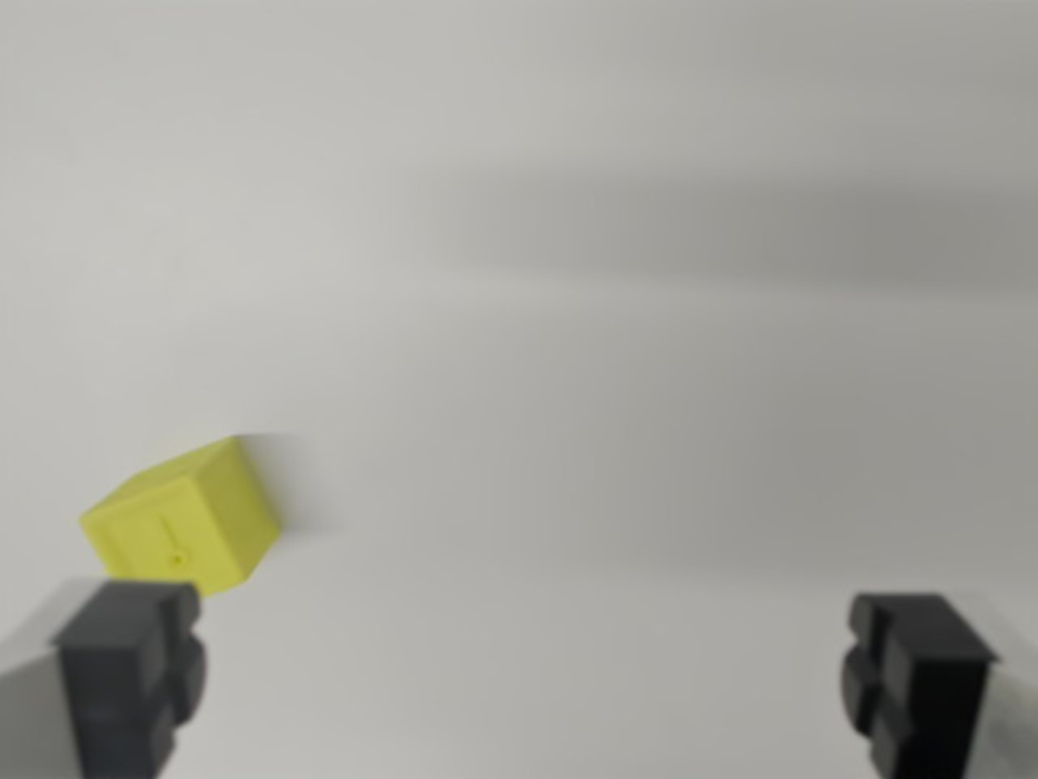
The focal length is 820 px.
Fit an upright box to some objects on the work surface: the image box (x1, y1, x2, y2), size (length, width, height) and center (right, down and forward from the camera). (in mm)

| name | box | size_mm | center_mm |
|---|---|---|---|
| yellow cube | [81, 438, 279, 596] | [60, 56, 51] | [-150, 59, 376] |

